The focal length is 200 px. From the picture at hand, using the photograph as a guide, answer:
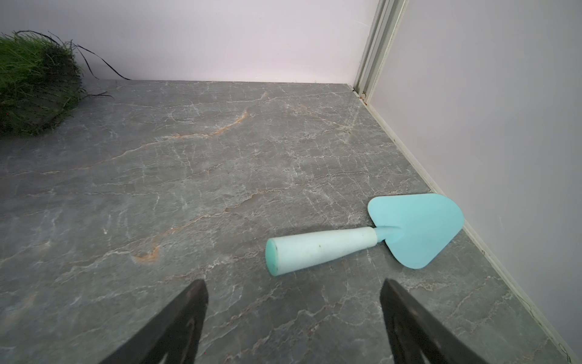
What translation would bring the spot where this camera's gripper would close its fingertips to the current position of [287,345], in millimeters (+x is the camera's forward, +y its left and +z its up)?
(44, 4, -56)

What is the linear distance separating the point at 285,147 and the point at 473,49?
0.269 metres

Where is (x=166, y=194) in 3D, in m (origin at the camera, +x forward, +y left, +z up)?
(0.208, 0.129, -0.017)

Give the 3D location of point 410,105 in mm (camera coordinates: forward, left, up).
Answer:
(352, -203, 115)

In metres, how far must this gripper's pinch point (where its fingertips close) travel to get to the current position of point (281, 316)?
0.071

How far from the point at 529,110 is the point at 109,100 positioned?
534 millimetres

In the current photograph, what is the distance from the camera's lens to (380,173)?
0.878ft

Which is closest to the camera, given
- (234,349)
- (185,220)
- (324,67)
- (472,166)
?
(234,349)

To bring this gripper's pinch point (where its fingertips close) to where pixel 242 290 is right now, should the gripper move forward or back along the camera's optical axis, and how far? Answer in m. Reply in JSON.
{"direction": "forward", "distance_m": 0.063}

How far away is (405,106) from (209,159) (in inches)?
13.21

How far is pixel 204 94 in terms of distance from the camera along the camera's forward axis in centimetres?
34.4

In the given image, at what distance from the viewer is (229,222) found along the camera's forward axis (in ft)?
0.640

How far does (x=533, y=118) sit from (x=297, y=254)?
28.0 cm

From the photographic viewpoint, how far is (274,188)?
22.8 centimetres

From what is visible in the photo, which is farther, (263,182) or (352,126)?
(352,126)

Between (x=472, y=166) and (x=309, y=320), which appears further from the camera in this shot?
(x=472, y=166)

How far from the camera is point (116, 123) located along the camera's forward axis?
0.271 meters

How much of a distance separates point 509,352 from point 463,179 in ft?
0.598

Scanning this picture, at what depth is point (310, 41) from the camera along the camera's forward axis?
1.250ft

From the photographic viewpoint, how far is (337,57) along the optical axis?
411mm

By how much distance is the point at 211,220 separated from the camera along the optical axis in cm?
19.4

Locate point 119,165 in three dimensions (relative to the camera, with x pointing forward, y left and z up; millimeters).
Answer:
(226, 193, 12)

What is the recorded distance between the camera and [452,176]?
284 millimetres

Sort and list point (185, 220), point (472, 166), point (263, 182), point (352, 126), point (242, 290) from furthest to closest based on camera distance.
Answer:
point (352, 126)
point (472, 166)
point (263, 182)
point (185, 220)
point (242, 290)

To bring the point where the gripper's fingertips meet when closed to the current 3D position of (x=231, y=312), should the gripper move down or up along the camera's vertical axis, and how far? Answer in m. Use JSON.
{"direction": "down", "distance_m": 0.041}

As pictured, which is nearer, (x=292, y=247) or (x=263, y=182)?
(x=292, y=247)

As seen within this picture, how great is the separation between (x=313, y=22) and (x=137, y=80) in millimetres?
321
